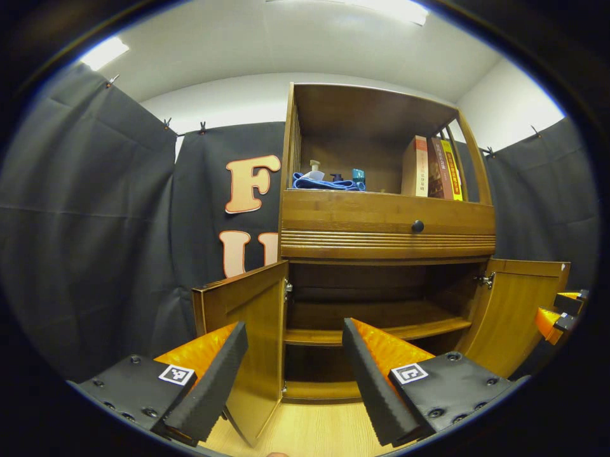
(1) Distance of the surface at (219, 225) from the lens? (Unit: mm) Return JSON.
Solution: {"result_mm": 921}
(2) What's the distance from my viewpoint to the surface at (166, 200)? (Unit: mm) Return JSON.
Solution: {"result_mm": 866}
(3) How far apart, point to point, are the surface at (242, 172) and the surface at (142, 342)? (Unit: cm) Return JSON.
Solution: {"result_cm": 105.8}
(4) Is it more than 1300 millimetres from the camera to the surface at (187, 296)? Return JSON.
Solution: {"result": false}
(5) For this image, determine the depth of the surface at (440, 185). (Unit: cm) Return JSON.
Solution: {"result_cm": 51.8}
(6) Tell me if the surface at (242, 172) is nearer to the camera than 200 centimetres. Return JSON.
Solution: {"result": true}
